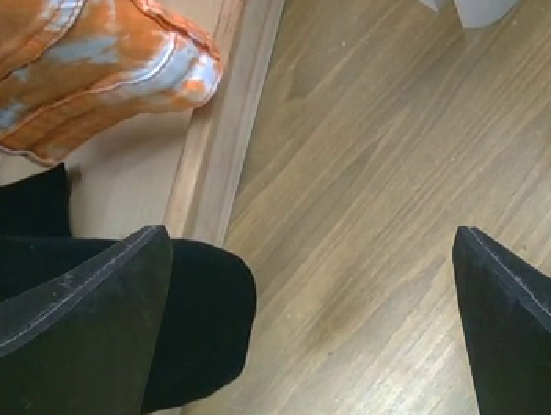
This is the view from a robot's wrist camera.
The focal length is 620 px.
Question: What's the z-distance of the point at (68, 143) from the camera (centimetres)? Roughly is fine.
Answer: around 39 cm

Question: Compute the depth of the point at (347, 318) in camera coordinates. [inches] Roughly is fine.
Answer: around 15 in

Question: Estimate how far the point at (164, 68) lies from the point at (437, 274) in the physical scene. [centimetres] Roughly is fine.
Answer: around 20 cm

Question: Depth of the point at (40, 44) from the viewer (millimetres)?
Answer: around 285 mm

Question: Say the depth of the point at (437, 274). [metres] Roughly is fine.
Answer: around 0.36 m

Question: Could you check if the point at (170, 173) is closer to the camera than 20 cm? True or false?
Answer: false

